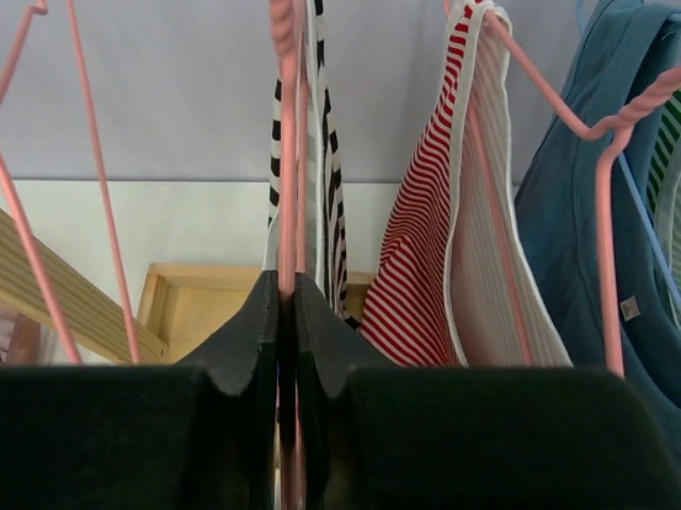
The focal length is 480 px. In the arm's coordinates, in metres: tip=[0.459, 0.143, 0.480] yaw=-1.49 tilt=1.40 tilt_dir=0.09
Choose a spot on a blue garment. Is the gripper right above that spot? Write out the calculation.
Blue garment: pixel (590, 163)
Where the gripper would land: (331, 442)
Offset right in the image ≈ 0.174 m
Offset up in the image ≈ 0.116 m
Image right, in the arm's axes = (cos(yaw), sin(yaw)) = (cos(-1.49), sin(-1.49)) = (0.081, -0.997)
Image up, in the arm's axes = (-sin(yaw), cos(yaw)) = (0.997, 0.081)
Move = offset right × image right + offset up × image up = 0.174 × (0.081, -0.997) + 0.116 × (0.997, 0.081) = (0.130, -0.164) m
Goal = tip + move = (0.459, 0.143) + (0.130, -0.164) = (0.589, -0.021) m
Length of the move = √(0.130² + (-0.164)²) = 0.209 m
Lined up (within 0.02 m)? 0.209 ≥ 0.02, so no
